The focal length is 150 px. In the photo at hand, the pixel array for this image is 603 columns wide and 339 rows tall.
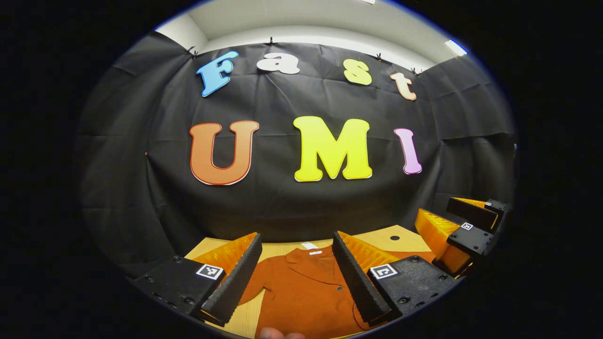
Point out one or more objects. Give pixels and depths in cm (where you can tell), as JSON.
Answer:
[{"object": "wooden table", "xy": [400, 238], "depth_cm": 53.3}, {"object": "white label", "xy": [309, 245], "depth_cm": 61.7}, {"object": "black cloth wall", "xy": [301, 197], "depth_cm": 58.5}, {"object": "rust-orange buttoned shirt", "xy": [303, 292]}]

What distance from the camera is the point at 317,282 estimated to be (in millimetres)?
346

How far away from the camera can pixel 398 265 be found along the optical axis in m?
0.06

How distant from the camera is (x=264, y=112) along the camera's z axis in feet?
1.95

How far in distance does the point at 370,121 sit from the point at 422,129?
38.3cm

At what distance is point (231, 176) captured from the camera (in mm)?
569

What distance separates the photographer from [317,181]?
1.934 feet

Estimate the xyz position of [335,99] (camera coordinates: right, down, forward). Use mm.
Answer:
(166, -393, 615)

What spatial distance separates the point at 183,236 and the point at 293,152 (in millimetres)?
762

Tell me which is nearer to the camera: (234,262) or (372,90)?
(234,262)

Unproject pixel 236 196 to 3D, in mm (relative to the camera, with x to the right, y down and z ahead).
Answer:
(-259, 106, 570)

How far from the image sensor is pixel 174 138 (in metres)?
0.53

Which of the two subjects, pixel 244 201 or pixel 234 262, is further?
pixel 244 201

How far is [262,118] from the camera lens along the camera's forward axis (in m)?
0.59

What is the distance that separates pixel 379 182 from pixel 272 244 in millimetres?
595

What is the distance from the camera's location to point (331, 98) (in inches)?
24.18

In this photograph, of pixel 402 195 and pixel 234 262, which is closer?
pixel 234 262

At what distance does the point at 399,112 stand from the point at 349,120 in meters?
0.34
